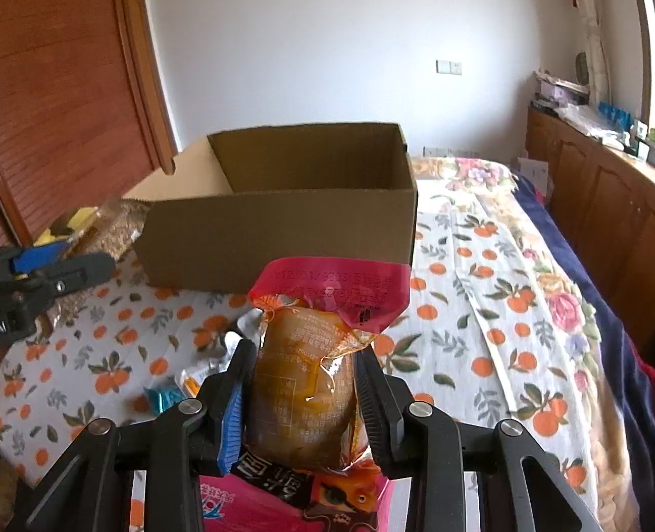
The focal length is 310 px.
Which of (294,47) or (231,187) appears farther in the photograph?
(294,47)

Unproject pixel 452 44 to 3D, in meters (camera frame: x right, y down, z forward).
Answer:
(0.809, -1.370, 1.455)

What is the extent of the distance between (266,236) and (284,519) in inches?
9.01

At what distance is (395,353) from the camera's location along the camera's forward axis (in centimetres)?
26.0

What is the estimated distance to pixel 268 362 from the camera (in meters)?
0.093

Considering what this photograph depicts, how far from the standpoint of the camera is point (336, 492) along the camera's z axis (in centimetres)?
7.8

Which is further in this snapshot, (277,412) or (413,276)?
(413,276)

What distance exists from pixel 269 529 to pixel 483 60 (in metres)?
2.224

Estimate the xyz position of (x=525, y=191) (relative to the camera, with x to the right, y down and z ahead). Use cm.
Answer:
(79.7, -29.5, 103.6)

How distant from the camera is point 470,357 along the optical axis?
24.7cm

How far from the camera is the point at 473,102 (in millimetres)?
1670

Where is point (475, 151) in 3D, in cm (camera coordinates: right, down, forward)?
(104.1, -78.6, 188.0)

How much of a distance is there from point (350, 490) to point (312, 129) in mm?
438

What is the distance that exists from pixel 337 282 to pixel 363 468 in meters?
0.064

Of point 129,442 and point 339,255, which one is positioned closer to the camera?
point 129,442

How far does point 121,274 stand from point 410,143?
1.963m

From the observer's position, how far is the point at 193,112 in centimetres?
191.6

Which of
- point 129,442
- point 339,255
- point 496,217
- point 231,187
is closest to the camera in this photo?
point 129,442

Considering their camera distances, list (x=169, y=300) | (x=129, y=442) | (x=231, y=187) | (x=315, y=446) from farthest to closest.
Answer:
1. (x=231, y=187)
2. (x=169, y=300)
3. (x=315, y=446)
4. (x=129, y=442)

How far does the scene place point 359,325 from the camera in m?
0.104

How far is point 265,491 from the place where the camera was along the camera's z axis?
80mm

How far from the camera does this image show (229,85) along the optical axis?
1.782 m

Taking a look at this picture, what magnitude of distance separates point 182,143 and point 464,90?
2057 mm
